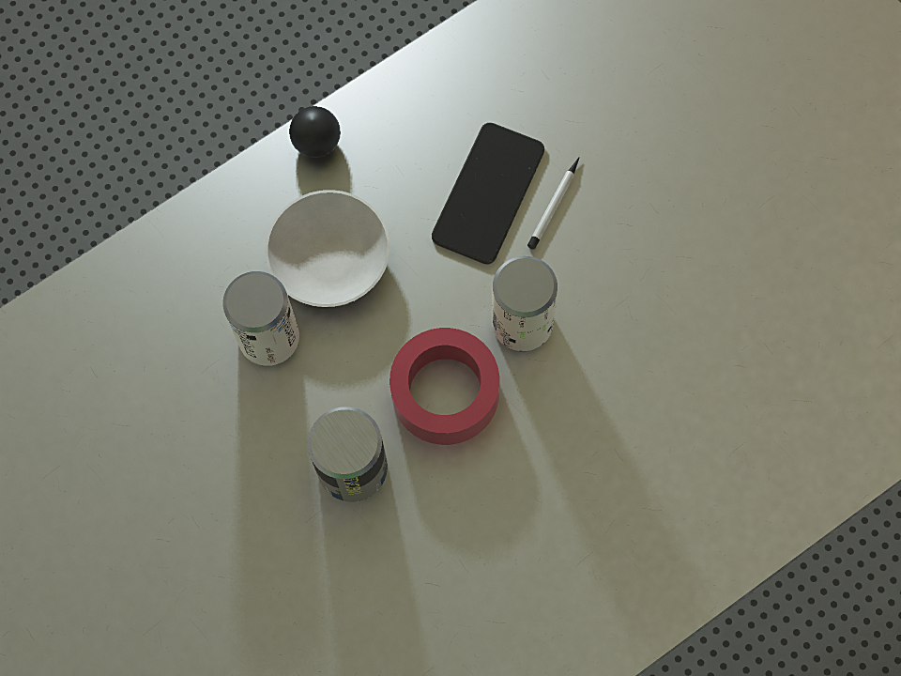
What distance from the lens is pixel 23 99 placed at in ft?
9.592

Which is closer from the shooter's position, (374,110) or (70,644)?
(70,644)

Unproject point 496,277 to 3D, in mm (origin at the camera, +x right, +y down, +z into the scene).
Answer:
(47, -61, 1732)

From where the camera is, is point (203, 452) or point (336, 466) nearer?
point (336, 466)

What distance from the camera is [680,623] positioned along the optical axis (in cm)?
174.0

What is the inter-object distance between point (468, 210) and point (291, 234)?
7.72 inches

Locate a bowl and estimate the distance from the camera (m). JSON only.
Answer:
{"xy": [328, 248], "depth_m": 1.871}

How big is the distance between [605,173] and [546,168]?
66mm

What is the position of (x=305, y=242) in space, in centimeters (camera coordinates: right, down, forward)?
(-15.9, -10.4, 187.3)

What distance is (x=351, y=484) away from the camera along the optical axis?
1.711 metres

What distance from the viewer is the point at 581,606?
1.747m

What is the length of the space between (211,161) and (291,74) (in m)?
0.206

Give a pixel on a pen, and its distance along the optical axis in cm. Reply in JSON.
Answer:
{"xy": [552, 207], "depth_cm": 187.5}

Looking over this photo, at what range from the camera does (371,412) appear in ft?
5.957

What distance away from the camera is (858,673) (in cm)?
259.5

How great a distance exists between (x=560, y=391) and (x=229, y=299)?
0.366 m

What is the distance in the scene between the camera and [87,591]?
176.2 cm

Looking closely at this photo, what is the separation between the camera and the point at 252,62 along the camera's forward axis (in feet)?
9.636

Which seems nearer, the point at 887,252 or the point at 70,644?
the point at 70,644
